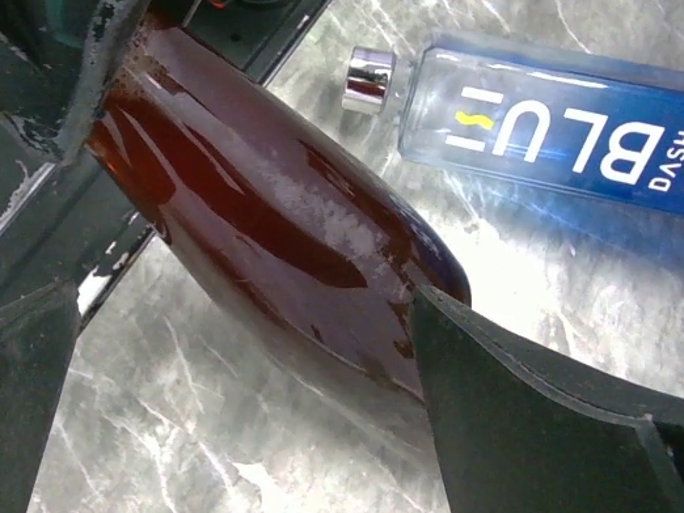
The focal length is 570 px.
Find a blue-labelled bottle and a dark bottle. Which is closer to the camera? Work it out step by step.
Blue-labelled bottle: pixel (658, 139), depth: about 25.9 cm
Dark bottle: pixel (307, 250), depth: about 15.4 cm
Depths: 15.4 < 25.9
Answer: dark bottle
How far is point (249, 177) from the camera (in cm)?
14.4
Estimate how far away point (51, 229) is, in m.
0.300
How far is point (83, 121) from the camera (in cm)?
11.9
